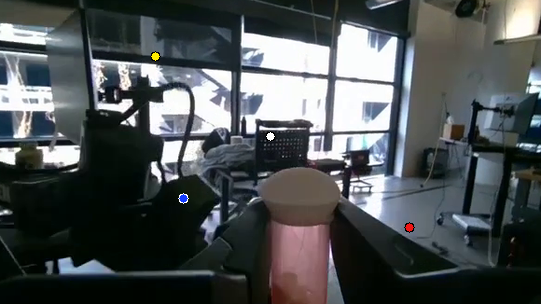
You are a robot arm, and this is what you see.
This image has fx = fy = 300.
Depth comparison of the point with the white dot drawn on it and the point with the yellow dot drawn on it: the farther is the point with the yellow dot drawn on it.
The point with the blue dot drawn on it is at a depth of 0.9 feet.
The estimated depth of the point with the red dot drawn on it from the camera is 10.5 feet.
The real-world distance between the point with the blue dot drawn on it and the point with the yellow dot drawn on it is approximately 11.6 feet.
